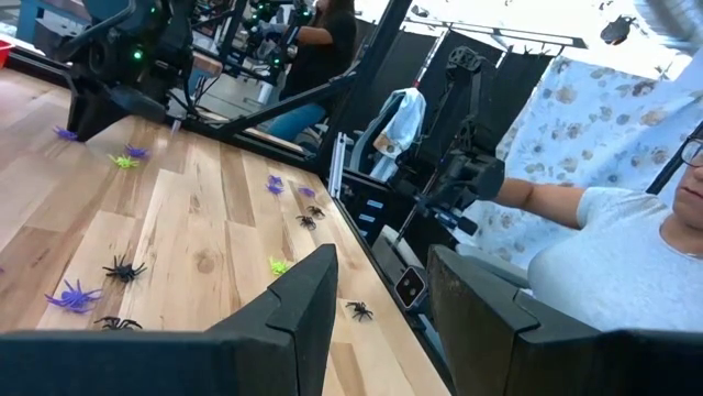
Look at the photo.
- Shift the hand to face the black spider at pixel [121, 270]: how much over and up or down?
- 21.9 centimeters left, 11.0 centimeters down
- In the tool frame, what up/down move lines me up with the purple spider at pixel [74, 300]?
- 10.8 centimeters down
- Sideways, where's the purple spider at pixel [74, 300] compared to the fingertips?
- 22.4 centimeters left
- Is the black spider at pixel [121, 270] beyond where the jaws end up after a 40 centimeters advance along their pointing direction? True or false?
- false
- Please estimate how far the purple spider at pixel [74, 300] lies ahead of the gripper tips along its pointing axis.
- 12.9 centimeters
